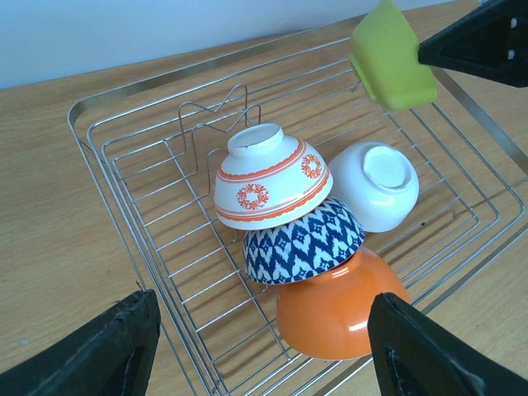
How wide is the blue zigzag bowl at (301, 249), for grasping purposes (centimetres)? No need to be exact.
Approximately 4 centimetres.
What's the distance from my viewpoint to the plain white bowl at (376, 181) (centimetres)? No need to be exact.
Approximately 34 centimetres.
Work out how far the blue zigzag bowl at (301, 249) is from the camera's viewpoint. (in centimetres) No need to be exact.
Approximately 25 centimetres.
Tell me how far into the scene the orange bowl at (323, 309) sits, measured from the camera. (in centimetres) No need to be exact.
Approximately 24 centimetres.
